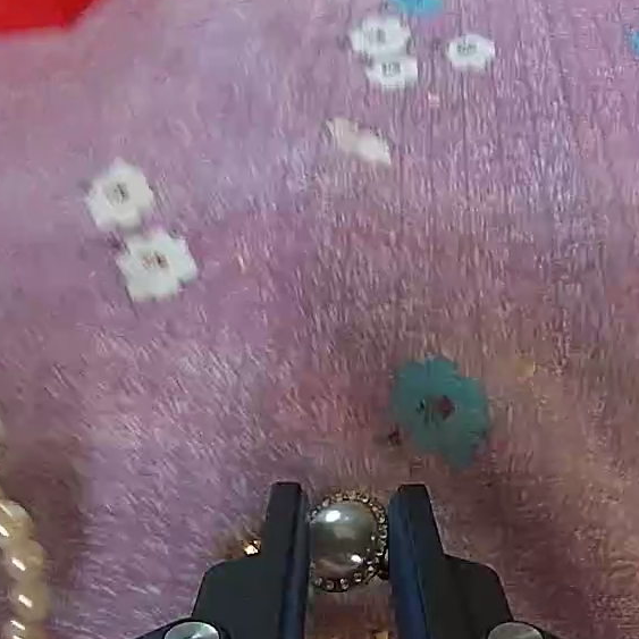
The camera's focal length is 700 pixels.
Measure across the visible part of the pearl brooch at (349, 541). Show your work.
Physical span ≈ 1.9 cm
Endpoints: (346, 493), (352, 588)
Apparent span = √((352 − 346)² + (588 − 493)²) = 95 px
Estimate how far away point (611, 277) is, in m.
0.166
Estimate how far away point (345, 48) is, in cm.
24.1
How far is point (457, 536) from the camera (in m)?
0.134
